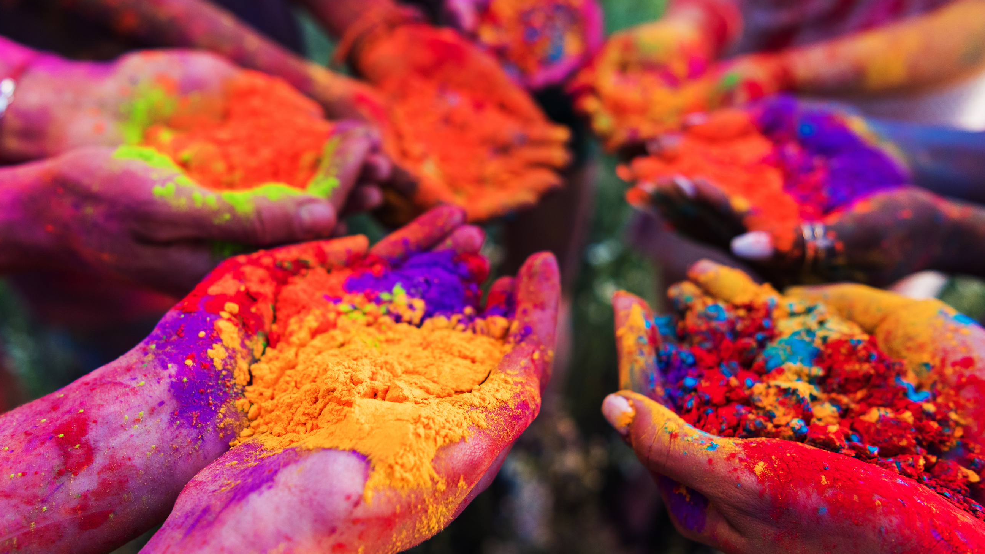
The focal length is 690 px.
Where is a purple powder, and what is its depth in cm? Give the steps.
Pixel: (823, 152)
Opposite edges: (755, 107), (880, 190)
Size in the image = sqrt((880 - 755)**2 + (190 - 107)**2) = 150 px
Real size ~ 7.9 cm
Depth = focal length * real size / size in the image = 690 * 7.9 / 150 = 36.3 cm
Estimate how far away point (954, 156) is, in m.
0.364
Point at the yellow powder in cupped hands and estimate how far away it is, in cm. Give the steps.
Pixel: (379, 391)
Opposite edges: (239, 405), (509, 377)
Size in the image = sqrt((509 - 239)**2 + (405 - 377)**2) = 271 px
Real size ~ 9.4 cm
Depth = focal length * real size / size in the image = 690 * 9.4 / 271 = 23.9 cm
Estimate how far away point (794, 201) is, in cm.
34.5
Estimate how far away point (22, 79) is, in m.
0.340
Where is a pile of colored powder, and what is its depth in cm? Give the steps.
Pixel: (807, 388)
Opposite edges: (636, 316), (982, 459)
Size in the image = sqrt((982 - 636)**2 + (459 - 316)**2) = 374 px
Real size ~ 13.9 cm
Depth = focal length * real size / size in the image = 690 * 13.9 / 374 = 25.6 cm
